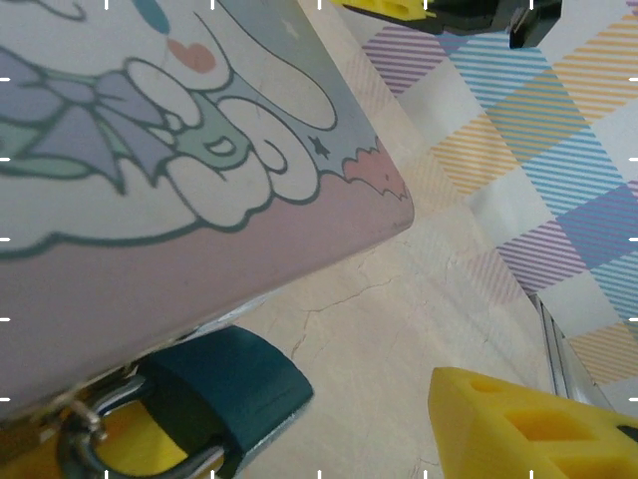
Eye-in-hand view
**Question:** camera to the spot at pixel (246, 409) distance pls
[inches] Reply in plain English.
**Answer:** Roughly 2.6 inches from the viewpoint.

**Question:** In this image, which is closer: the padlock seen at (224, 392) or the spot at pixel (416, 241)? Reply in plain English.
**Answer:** The padlock seen at (224, 392) is in front.

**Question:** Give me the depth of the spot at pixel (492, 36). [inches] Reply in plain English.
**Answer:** It's about 19.4 inches away.

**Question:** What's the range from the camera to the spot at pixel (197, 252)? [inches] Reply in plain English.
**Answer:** It's roughly 2.0 inches from the lens.

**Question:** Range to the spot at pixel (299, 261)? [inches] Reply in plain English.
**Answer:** Estimated at 2.5 inches.

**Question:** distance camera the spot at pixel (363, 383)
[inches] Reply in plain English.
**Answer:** Roughly 6.9 inches.

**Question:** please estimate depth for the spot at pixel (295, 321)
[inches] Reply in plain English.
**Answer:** Somewhere near 6.3 inches.

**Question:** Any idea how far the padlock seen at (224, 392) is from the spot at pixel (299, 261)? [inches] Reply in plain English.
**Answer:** Around 1.0 inches, point to point.

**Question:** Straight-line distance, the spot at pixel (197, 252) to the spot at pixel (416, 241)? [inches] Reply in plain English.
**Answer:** Just about 10.8 inches.

